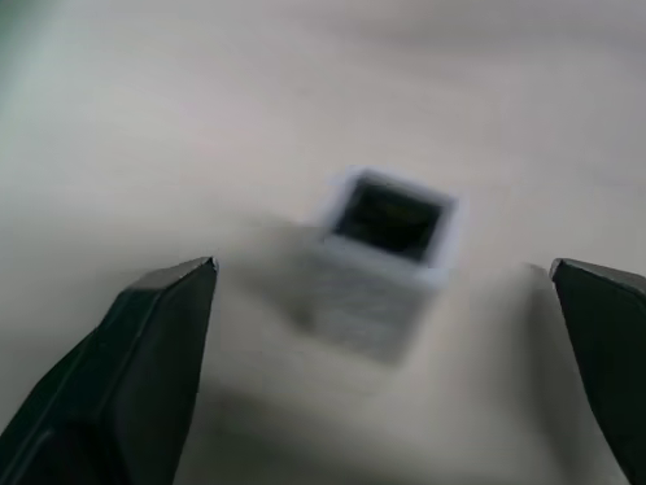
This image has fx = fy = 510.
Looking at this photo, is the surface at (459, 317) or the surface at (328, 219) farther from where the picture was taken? surface at (459, 317)
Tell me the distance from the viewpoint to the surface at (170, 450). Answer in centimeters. 7.4
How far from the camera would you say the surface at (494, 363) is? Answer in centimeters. 9.7
